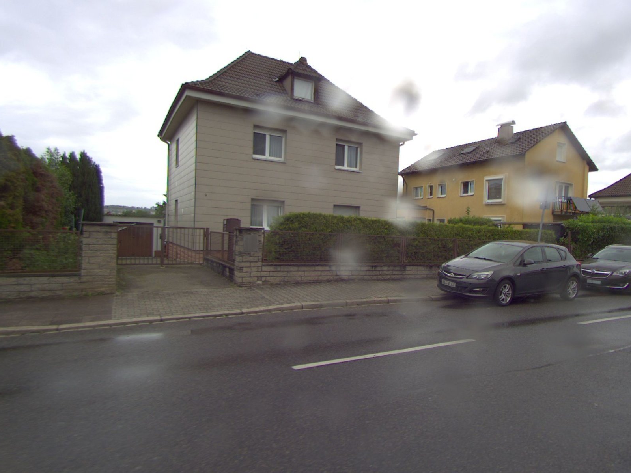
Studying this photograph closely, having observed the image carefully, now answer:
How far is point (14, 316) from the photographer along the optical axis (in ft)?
21.8

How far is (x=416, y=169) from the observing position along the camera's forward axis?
3306 centimetres

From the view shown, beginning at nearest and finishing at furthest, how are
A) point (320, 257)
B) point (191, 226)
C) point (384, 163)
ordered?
point (320, 257) < point (191, 226) < point (384, 163)

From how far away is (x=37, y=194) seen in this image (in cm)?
906

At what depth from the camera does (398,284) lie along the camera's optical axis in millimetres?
10866

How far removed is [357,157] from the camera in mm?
18412

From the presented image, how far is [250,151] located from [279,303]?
30.8 feet

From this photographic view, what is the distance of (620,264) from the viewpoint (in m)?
11.5

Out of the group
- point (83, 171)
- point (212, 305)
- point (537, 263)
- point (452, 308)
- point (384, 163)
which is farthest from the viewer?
point (83, 171)

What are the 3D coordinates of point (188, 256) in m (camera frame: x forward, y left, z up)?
(15.84, 5.05, -0.78)

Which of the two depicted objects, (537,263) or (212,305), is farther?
(537,263)

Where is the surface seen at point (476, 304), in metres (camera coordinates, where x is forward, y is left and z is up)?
(8.89, -3.80, -1.54)

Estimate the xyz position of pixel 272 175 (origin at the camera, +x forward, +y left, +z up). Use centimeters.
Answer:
(1631, 177, 242)

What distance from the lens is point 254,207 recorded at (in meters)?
16.6

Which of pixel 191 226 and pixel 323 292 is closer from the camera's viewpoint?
pixel 323 292

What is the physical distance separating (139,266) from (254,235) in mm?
4974

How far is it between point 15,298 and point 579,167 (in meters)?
33.5

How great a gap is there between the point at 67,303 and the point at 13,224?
6.24 ft

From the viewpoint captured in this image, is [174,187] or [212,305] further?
[174,187]

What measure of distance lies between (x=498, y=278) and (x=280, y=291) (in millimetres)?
5123

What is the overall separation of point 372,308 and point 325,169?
1041 centimetres

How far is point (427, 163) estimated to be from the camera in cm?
3294

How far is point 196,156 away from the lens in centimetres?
1496
